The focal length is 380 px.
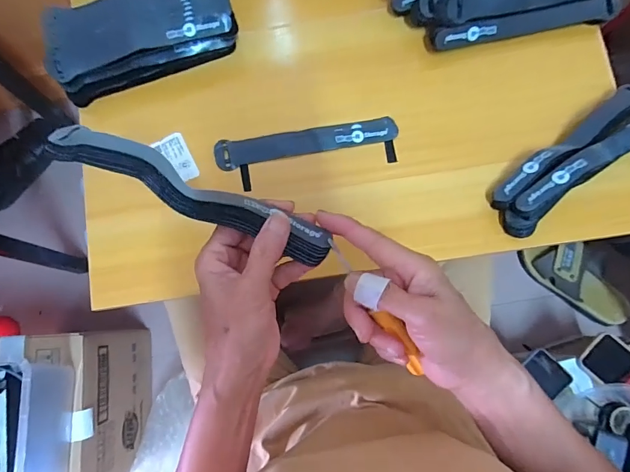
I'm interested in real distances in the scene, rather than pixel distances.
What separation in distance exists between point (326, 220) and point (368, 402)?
0.202 metres

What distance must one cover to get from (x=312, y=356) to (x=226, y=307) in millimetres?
500

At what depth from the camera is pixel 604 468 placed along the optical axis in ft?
0.910

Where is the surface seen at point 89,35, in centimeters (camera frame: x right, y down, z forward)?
(-25.1, -21.9, 42.0)

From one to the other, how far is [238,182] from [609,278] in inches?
35.56

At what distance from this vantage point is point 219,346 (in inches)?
9.26

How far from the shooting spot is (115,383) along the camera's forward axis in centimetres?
67.8

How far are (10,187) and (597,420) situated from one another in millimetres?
1356

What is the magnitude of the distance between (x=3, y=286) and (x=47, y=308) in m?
0.115

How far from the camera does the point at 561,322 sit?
90.2 centimetres

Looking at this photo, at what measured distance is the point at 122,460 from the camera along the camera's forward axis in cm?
66.8

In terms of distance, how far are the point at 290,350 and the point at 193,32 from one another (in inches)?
21.00

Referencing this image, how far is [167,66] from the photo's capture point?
1.459ft

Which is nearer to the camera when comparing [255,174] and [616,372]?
[255,174]

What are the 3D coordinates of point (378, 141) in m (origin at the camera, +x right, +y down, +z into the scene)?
(0.066, -0.102, 0.442)

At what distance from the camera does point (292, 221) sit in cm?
26.0

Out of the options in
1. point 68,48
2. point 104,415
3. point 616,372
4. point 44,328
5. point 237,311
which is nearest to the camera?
point 237,311

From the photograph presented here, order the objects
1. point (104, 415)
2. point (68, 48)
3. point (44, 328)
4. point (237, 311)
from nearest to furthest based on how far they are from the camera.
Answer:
point (237, 311)
point (68, 48)
point (104, 415)
point (44, 328)

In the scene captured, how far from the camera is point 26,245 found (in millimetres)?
672

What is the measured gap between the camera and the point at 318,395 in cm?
39.0

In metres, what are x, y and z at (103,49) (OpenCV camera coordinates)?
(-0.236, -0.205, 0.423)

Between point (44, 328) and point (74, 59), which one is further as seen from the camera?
point (44, 328)
